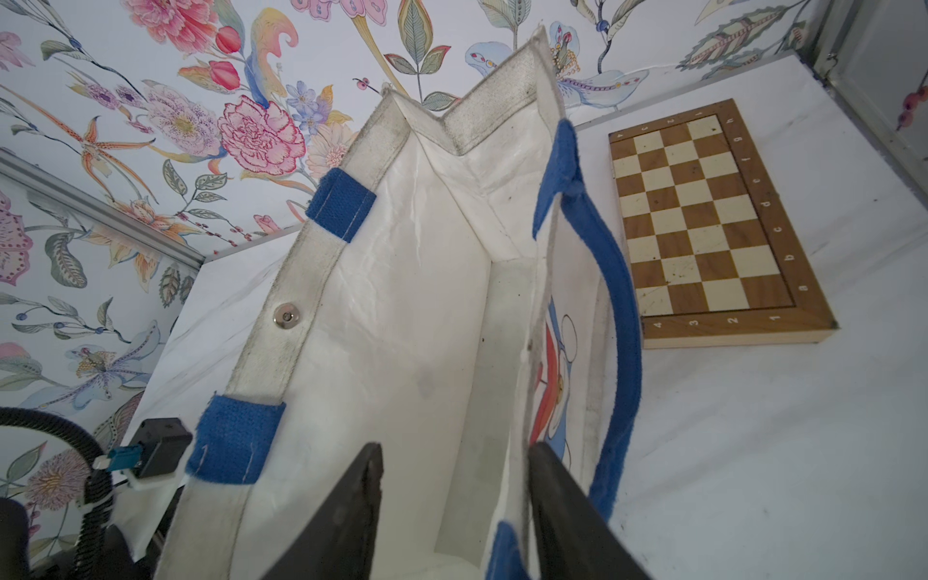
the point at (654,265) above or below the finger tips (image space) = above
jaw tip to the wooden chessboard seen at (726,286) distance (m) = 0.288
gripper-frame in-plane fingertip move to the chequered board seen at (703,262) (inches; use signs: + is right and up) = (8.6, -1.1)
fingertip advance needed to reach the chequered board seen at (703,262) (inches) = 7.8
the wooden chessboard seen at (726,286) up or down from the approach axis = down
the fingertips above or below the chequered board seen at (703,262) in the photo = below
